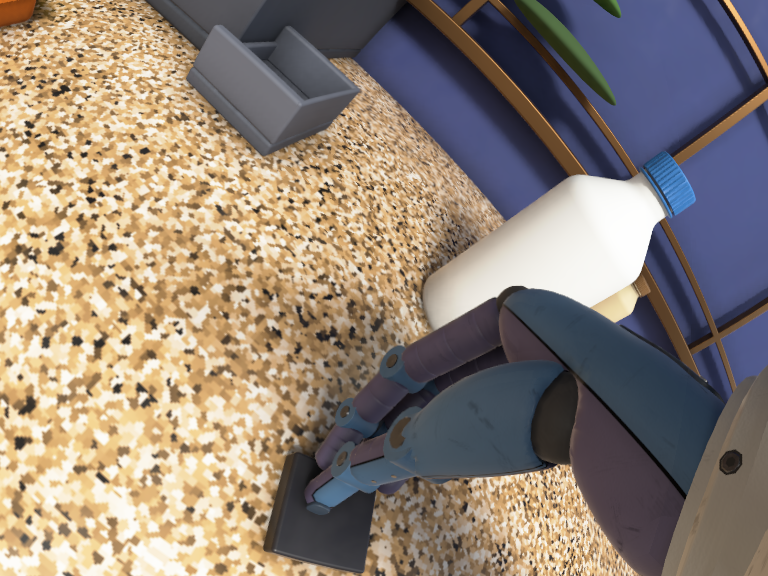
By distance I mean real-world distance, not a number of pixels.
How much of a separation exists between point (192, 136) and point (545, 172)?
48.6cm

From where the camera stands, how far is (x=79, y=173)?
0.162 m

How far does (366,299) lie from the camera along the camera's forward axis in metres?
0.274

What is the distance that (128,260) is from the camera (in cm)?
16.6

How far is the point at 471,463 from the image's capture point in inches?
3.64

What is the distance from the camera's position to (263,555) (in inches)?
5.47

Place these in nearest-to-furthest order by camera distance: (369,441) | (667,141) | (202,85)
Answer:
(369,441)
(202,85)
(667,141)

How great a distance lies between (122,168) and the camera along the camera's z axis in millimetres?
184

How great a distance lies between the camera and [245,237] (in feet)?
0.743

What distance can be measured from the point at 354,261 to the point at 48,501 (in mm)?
241

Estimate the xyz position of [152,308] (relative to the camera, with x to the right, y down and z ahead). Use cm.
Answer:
(-11.0, 1.0, 16.4)

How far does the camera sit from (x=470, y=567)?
206 millimetres

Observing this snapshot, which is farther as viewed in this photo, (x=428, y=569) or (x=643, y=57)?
(x=643, y=57)

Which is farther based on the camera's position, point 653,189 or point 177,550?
point 653,189

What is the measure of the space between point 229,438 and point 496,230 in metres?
0.229

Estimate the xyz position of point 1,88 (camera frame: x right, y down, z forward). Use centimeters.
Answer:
(-23.5, -12.3, 13.5)

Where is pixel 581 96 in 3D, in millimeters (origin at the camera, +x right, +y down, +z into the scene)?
(258, -250, 425)

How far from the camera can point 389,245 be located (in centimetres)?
32.9

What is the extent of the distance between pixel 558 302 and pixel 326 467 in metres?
0.119

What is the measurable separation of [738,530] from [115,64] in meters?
0.364

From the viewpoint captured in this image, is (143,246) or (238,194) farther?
(238,194)

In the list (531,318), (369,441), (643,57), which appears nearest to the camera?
(531,318)

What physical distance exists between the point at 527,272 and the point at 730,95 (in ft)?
1.640
